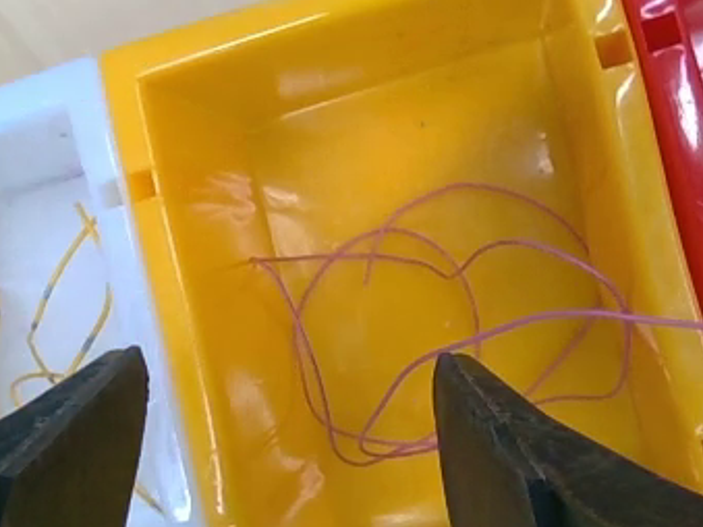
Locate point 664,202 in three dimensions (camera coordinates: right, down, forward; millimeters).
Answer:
(66, -13, 174)

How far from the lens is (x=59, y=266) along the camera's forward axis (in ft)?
0.923

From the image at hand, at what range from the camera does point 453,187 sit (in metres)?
0.256

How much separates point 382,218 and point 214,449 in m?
0.099

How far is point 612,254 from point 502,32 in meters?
0.072

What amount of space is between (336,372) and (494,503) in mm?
164

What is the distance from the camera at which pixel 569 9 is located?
18.1 cm

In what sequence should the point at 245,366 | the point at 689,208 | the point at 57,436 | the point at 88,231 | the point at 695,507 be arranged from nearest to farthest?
the point at 695,507 → the point at 57,436 → the point at 689,208 → the point at 245,366 → the point at 88,231

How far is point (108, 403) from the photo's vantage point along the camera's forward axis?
0.401ft

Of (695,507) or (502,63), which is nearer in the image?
(695,507)

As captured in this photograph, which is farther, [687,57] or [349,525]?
[349,525]

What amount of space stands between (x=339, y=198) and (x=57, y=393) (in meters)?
0.155

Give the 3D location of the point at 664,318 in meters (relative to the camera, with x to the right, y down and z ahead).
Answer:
(0.067, 0.012, 0.175)

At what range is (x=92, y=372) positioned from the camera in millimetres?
129

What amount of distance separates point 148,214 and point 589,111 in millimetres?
107

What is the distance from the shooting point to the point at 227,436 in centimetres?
19.6

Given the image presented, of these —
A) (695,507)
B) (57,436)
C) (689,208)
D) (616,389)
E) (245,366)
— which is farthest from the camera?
(616,389)

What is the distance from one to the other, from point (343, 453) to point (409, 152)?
0.325 ft

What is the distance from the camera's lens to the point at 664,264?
6.86 inches

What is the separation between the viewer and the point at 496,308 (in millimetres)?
254

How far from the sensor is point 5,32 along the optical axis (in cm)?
28.8

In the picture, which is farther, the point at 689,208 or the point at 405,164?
the point at 405,164

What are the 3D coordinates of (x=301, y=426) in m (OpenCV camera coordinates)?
(-0.016, 0.051, 0.254)
